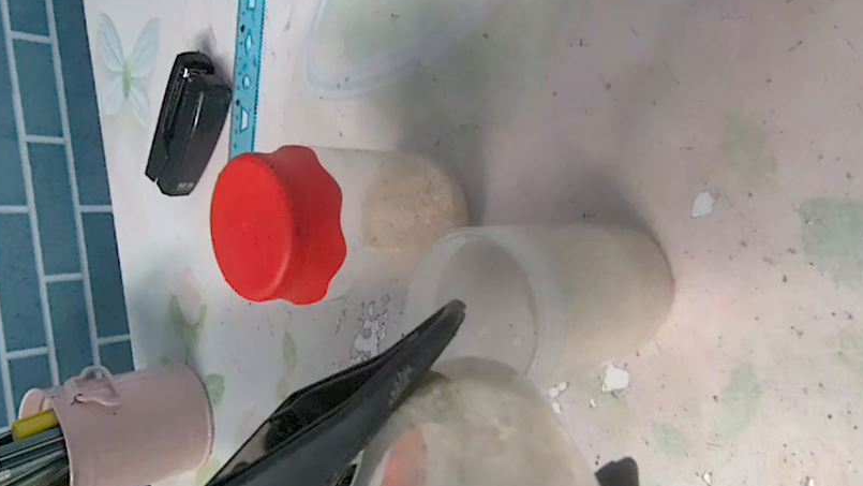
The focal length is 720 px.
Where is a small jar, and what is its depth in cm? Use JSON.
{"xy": [326, 223], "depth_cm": 33.6}
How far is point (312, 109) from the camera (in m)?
0.50
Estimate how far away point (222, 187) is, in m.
0.34
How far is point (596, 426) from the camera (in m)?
0.39
